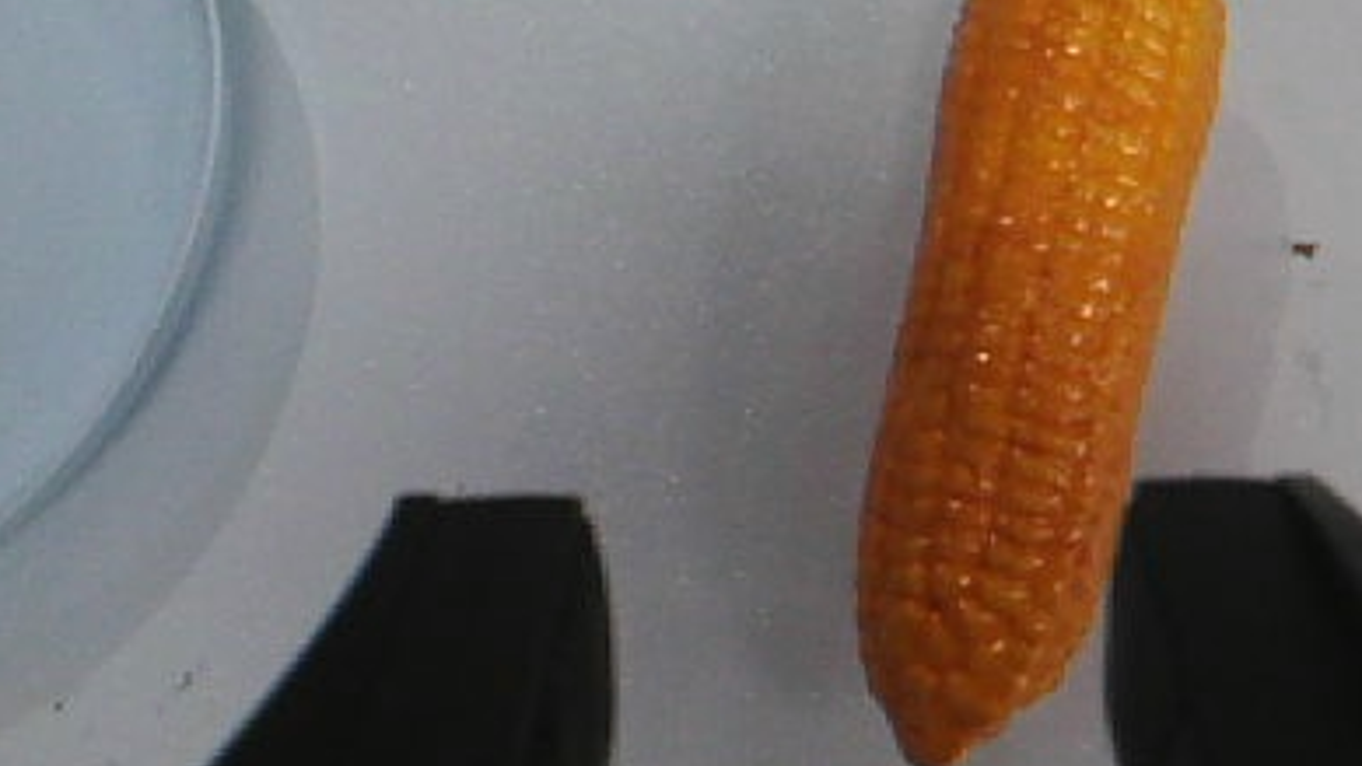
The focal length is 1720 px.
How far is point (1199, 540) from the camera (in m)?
0.104
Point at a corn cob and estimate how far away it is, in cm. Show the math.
Position in the image: (1090, 40)
Edge pixels: (909, 311), (1148, 365)
Apparent span = sqrt((1148 - 909)^2 + (365 - 311)^2) = 245 px
Actual span: about 3.7 cm
Distance from the camera = focal length * actual span / apparent span = 1720 * 3.7 / 245 = 26.0 cm
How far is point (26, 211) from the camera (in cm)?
33.5
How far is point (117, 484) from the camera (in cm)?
31.6
